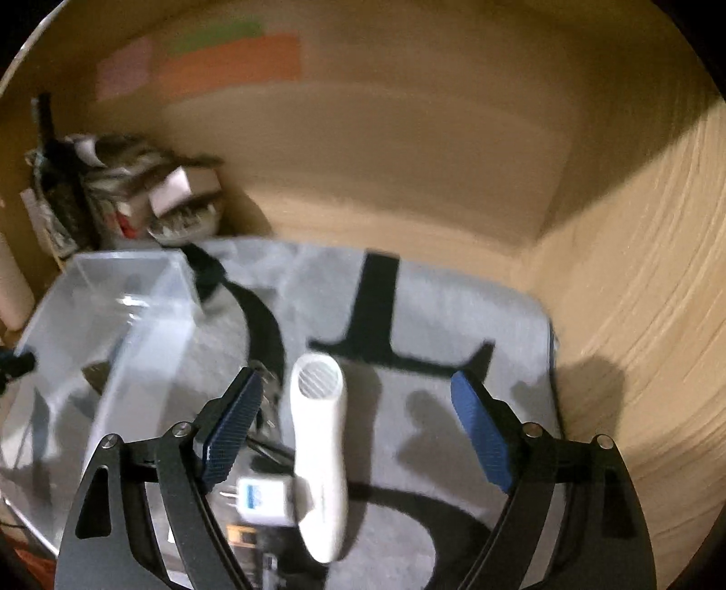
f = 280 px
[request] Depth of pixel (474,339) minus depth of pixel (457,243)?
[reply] About -8.6 centimeters.
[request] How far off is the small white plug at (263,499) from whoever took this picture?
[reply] About 12.0 centimeters.
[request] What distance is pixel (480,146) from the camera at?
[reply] About 25.7 centimeters.
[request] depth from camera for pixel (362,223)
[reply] About 35.7 centimeters.
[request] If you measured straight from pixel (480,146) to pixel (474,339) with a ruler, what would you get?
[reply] About 21.4 centimeters.
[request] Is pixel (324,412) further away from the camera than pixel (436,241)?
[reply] No.
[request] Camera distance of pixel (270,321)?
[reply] About 25.9 centimeters.
